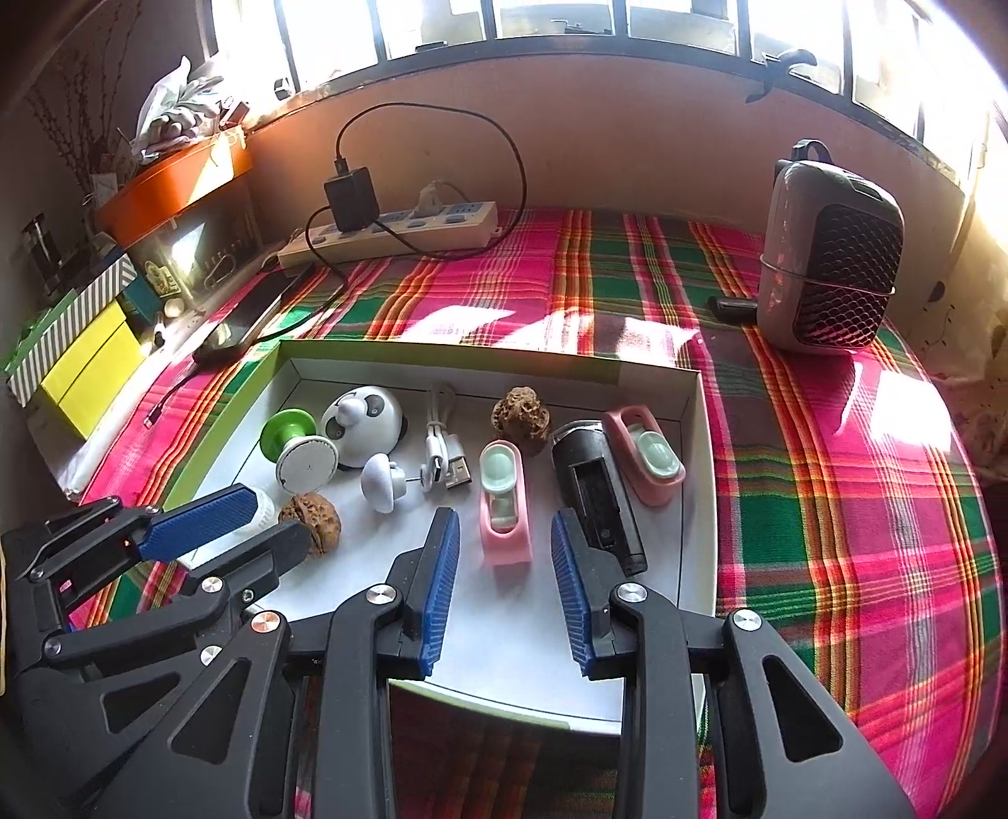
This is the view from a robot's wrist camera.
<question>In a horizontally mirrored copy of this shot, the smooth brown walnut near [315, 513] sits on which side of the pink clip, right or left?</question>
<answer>Right</answer>
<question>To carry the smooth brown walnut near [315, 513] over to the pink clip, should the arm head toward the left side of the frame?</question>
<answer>No</answer>
